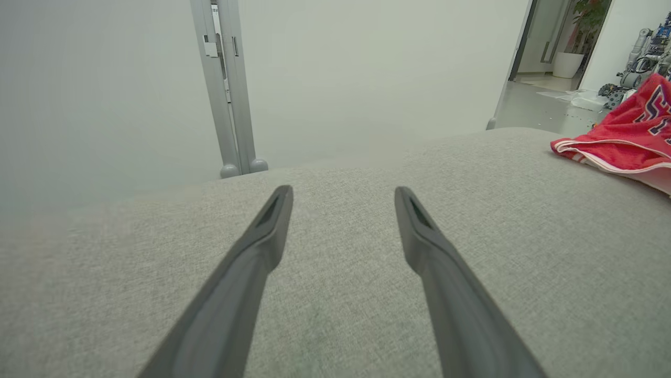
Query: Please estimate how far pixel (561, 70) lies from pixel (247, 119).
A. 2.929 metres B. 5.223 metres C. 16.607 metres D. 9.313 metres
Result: B
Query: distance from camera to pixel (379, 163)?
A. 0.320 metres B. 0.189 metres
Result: A
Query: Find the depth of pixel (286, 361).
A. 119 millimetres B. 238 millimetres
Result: A
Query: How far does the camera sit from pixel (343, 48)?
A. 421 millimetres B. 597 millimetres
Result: B
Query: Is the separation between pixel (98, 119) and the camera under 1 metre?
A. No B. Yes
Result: B
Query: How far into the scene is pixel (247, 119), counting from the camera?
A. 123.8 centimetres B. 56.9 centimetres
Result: B
